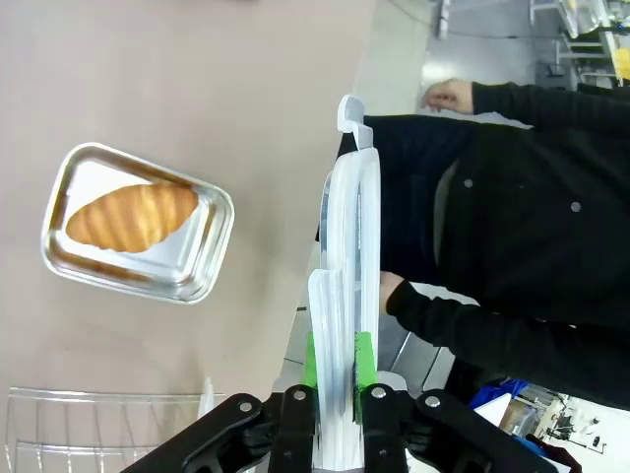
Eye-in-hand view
Depth estimate for the spot at (521, 27), please. (in m) Return JSON.
=> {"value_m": 2.541}
How far away from the viewer does the spot at (456, 428) sit in m? Return JSON.
=> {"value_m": 0.084}
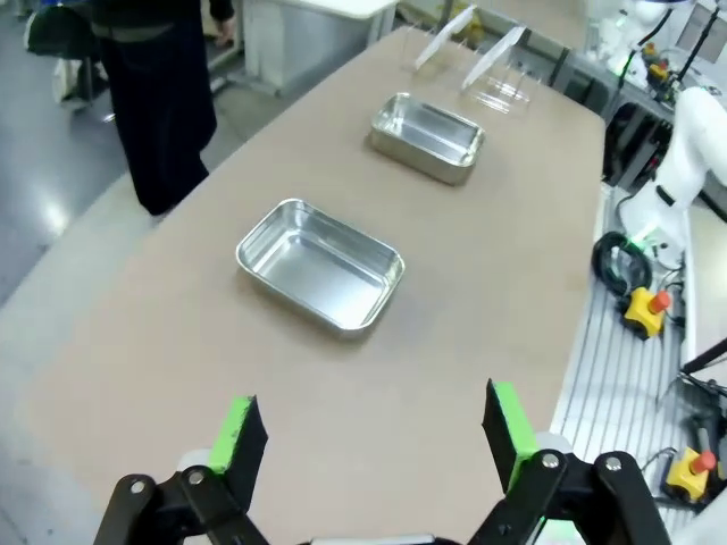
Depth estimate for the spot at (257, 319), please. (in m) Return JSON.
=> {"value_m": 0.495}
How far away from the viewer does the spot at (118, 232) sit in m? Return JSON.
=> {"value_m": 1.526}
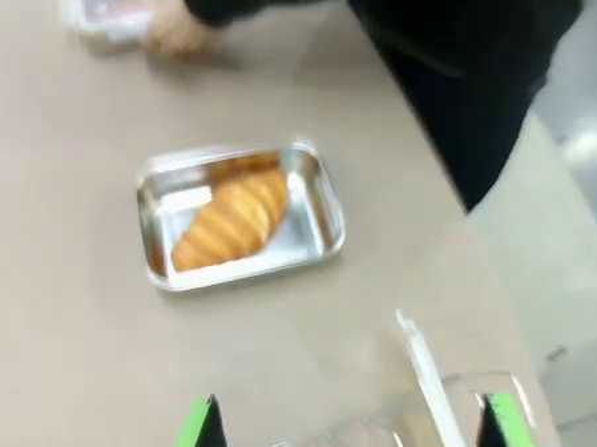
Depth estimate for the spot at (364, 294), please. (in m) Return JSON.
=> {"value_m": 0.469}
How far away from the viewer does the spot at (177, 139) sit in m? Return JSON.
=> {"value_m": 0.529}
